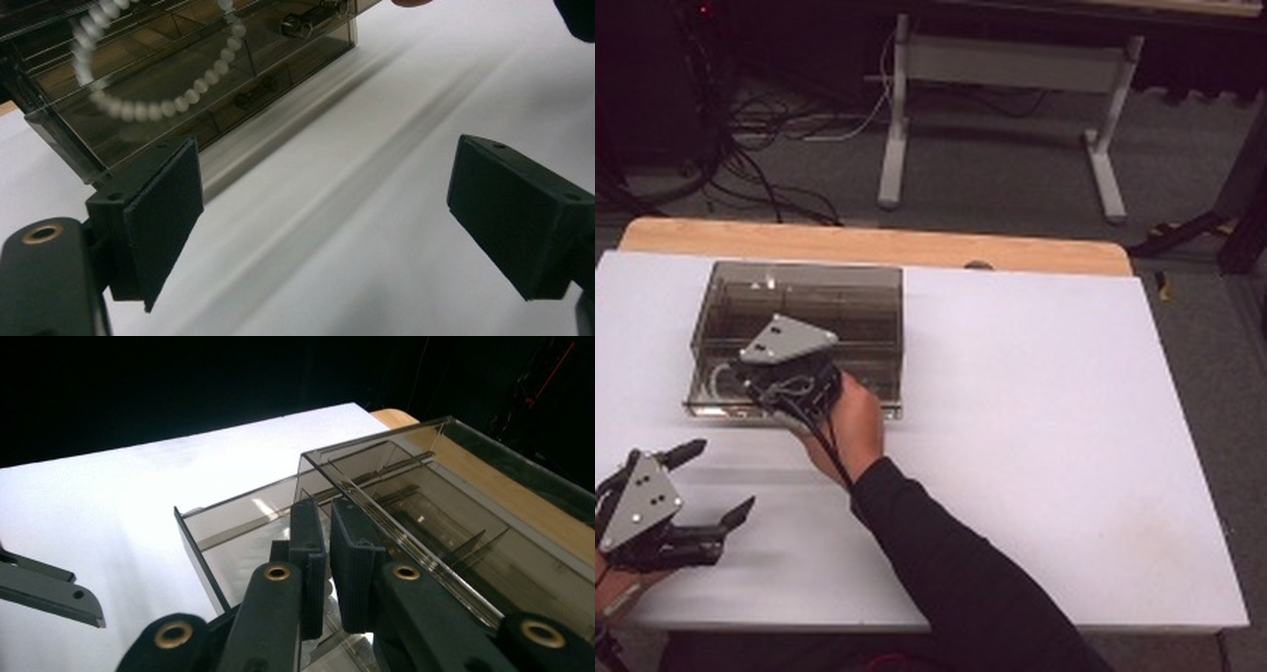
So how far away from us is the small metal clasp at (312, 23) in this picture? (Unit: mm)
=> 239 mm
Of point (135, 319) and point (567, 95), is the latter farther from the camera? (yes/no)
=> yes
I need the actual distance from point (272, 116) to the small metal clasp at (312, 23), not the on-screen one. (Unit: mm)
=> 74 mm
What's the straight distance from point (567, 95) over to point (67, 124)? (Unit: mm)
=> 286 mm
